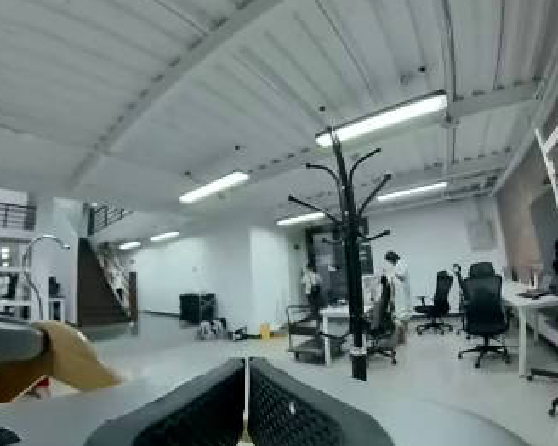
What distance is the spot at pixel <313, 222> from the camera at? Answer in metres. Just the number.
5.78
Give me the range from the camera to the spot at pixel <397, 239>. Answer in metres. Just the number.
5.70
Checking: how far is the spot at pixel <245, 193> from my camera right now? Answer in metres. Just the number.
4.57
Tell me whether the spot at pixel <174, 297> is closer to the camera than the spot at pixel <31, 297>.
no
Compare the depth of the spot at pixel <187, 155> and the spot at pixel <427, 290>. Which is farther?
spot at pixel <427, 290>
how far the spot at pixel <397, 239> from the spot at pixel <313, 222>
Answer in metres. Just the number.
1.95
